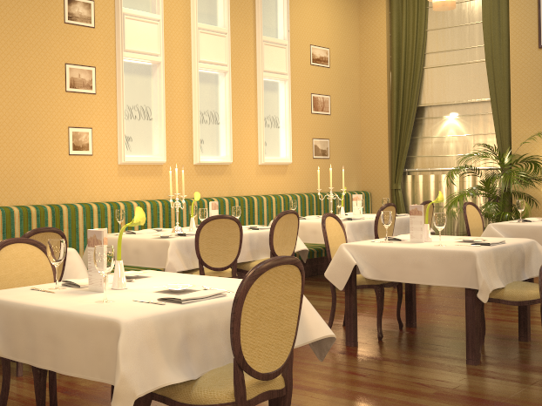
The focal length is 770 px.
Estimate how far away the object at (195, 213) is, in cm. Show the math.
Edge pixels: (197, 191), (191, 231)
Physical size ≈ 37.9 cm
Size in the image = √((197 − 191)² + (231 − 191)²) = 40 px
Depth = focal length × physical size / size in the image = 770 × 37.9 / 40 = 729.6 cm
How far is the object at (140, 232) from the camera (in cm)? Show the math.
Edge pixels: (125, 230), (158, 232)
Physical size ≈ 30.5 cm
Size in the image = √((158 − 125)² + (232 − 230)²) = 33 px
Depth = focal length × physical size / size in the image = 770 × 30.5 / 33 = 711.7 cm
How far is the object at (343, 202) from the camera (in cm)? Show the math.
Edge pixels: (344, 185), (343, 216)
Physical size ≈ 37.0 cm
Size in the image = √((344 − 343)² + (216 − 185)²) = 31 px
Depth = focal length × physical size / size in the image = 770 × 37.0 / 31 = 919.0 cm
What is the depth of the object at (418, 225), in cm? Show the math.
Edge pixels: (416, 204), (417, 242)
Physical size ≈ 27.9 cm
Size in the image = √((417 − 416)² + (242 − 204)²) = 38 px
Depth = focal length × physical size / size in the image = 770 × 27.9 / 38 = 565.3 cm
